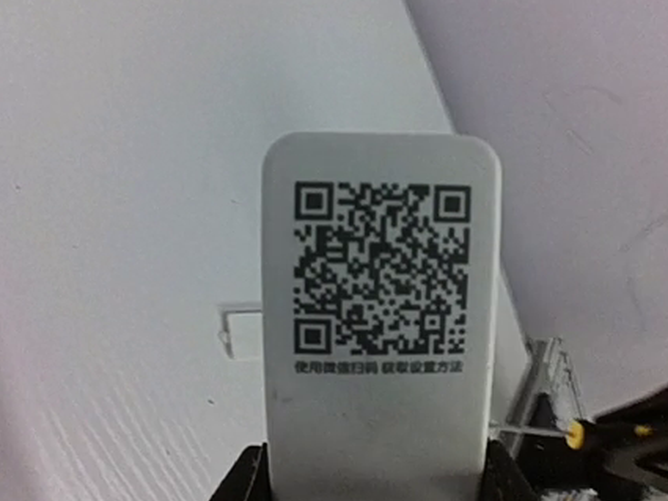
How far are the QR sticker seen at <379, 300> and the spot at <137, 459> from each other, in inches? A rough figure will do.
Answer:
approx 7 inches
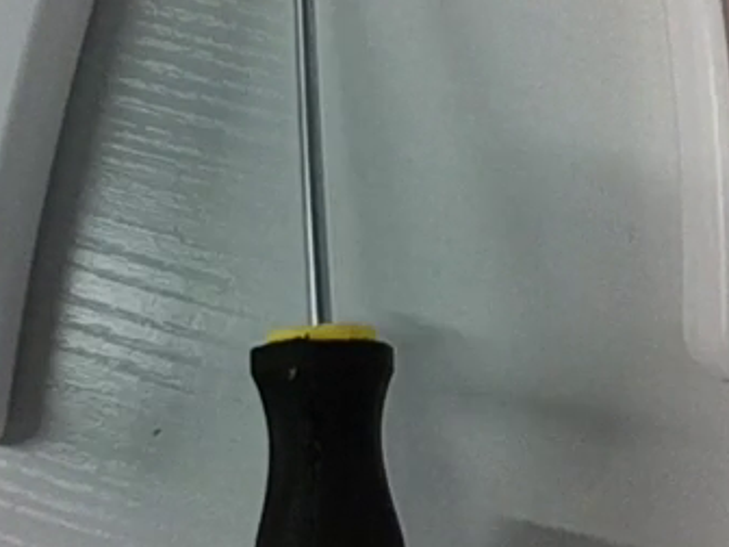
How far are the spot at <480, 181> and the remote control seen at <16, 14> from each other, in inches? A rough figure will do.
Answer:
approx 3 inches
